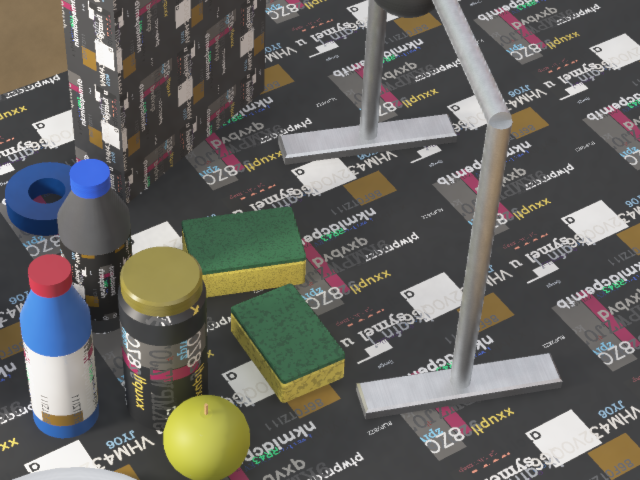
<question>Give the depth of the jar @ (x=162, y=333) relative to the camera. (in meters)</question>
<answer>about 1.18 meters</answer>
<question>So how far away from us is the spot at pixel (x=497, y=270) in this picture (meters)?</question>
<answer>about 1.40 meters</answer>
<question>how far apart the jar @ (x=162, y=333) and the bottle @ (x=58, y=350)
(in meters)</question>
<answer>about 0.08 meters</answer>
<question>Say the depth of the spot at pixel (x=172, y=438). (in meters)</question>
<answer>about 1.20 meters</answer>
<question>Which object has the greater depth, the bottle @ (x=58, y=350) or the spot at pixel (x=425, y=212)?</question>
<answer>the spot at pixel (x=425, y=212)</answer>
<question>What distance separates the spot at pixel (x=439, y=316) from the camera (meters)?</question>
<answer>about 1.36 meters</answer>
<question>Order the spot at pixel (x=130, y=167) and the spot at pixel (x=191, y=269) by distance to the camera: which is closest?</question>
<answer>the spot at pixel (x=191, y=269)</answer>
